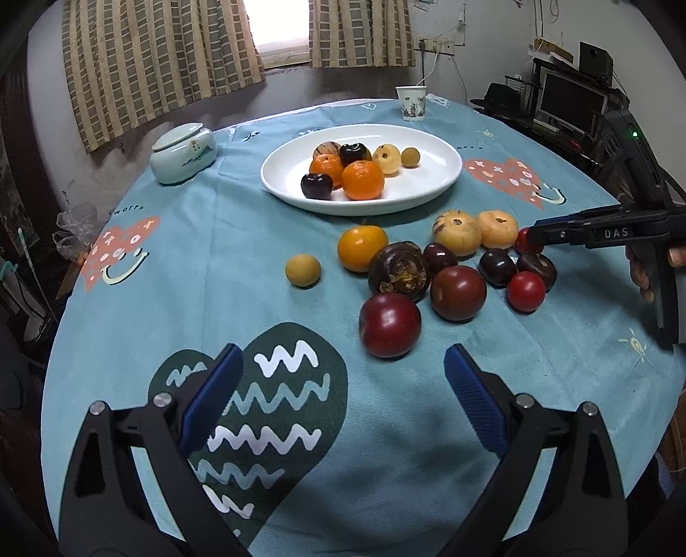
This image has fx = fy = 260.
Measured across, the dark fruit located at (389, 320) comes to 0.037 m.
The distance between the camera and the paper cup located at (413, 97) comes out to 0.473 m.
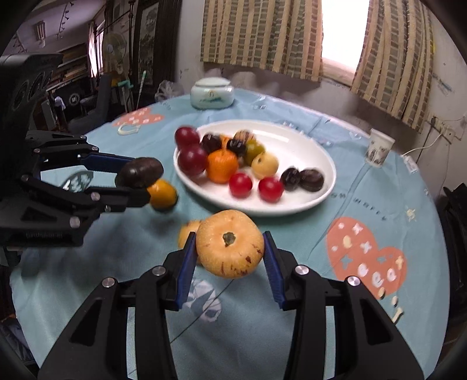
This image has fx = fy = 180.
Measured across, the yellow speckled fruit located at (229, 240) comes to 0.041 m.
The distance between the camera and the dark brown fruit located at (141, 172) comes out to 0.124 m.
